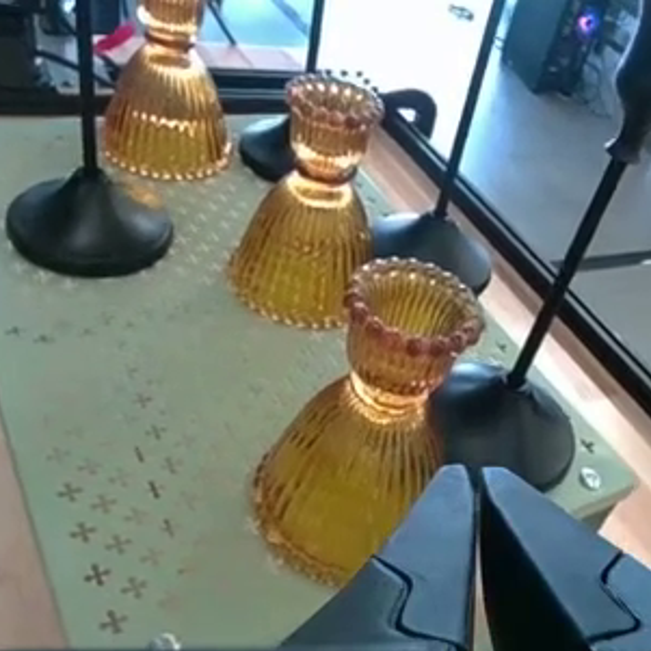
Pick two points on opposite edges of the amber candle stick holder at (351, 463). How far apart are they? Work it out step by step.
Real size ≈ 10.4 cm
Opposite edges: (298, 570), (445, 273)
Size in pixels = √((445 - 298)² + (570 - 273)²) = 331 px
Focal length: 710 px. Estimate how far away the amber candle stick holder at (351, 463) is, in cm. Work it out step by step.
Distance from the camera = focal length × real size / size in pixels = 710 × 10.4 / 331 = 22.3 cm
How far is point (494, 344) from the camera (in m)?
0.336
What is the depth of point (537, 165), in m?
2.918
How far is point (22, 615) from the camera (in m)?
0.323
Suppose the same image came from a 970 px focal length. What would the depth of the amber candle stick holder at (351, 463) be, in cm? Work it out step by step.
Distance from the camera = focal length × real size / size in pixels = 970 × 10.4 / 331 = 30.5 cm
